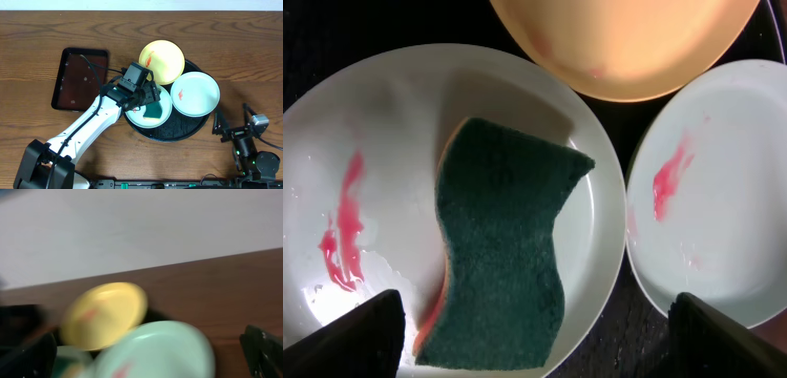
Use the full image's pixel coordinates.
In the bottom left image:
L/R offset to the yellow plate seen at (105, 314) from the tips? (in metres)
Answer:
0.09 metres to the left
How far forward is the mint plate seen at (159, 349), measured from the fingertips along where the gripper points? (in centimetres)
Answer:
16 centimetres
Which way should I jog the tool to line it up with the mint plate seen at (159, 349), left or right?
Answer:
Right
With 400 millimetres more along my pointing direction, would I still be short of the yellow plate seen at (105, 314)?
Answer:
No
